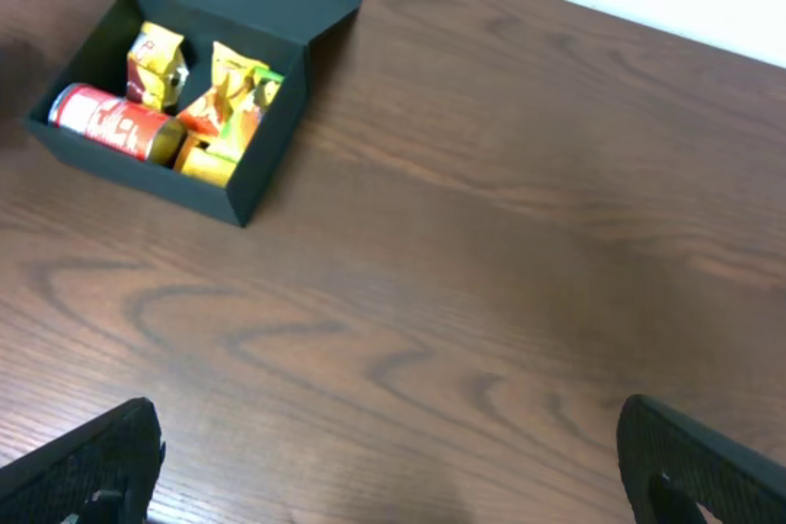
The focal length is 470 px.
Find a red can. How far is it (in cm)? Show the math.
Location: (112, 121)
Edge pixels: (108, 145), (126, 101)
Size in pixels = √((126 - 108)² + (145 - 101)²) = 48 px
Physical size ≈ 4.5 cm
Distance from the camera = focal length × physical size / size in pixels = 470 × 4.5 / 48 = 44.1 cm
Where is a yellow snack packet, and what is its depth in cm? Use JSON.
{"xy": [157, 70], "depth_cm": 49.3}
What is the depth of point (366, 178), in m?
0.515
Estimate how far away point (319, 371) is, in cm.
43.7
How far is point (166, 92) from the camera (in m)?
0.504
